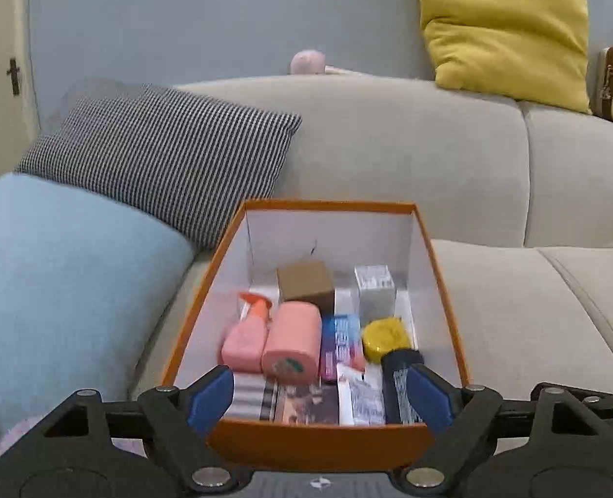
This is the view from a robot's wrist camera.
### Need depth of the pink cylinder at (294, 347) from the camera.
Approximately 0.335 m.

### Need depth of the yellow round tin at (386, 339) from the camera.
Approximately 0.369 m.

### Need depth of the brown carton at (306, 281) from the camera.
Approximately 0.427 m.

### Need depth of the orange cardboard box at (318, 439) from the camera.
Approximately 0.207 m.

### Need depth of the pink spray bottle at (245, 334) from the camera.
Approximately 0.364 m.

### Need depth of the grey sofa at (513, 310) from the camera.
Approximately 0.479 m.

